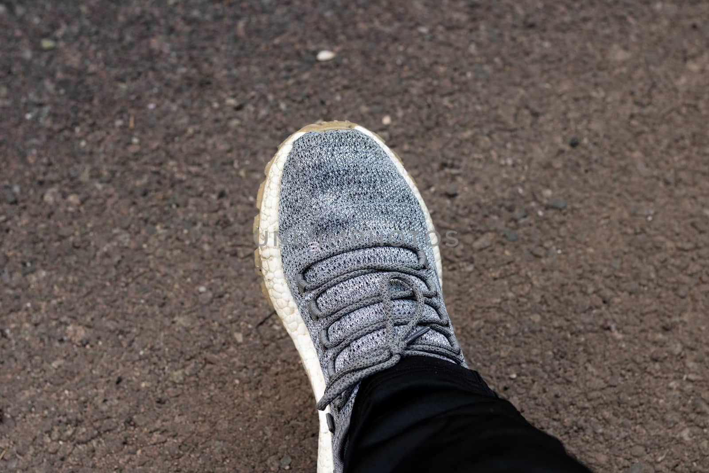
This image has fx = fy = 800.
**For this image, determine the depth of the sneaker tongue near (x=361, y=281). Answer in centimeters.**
Around 47.1 centimeters.

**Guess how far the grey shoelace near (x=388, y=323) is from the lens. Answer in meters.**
It's about 0.440 meters away.

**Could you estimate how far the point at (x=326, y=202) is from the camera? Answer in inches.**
That's 20.0 inches.

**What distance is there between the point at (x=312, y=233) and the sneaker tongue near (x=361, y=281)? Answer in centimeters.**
Straight line: 5.0 centimeters.

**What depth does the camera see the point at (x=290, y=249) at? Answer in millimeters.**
Close to 506 millimeters.

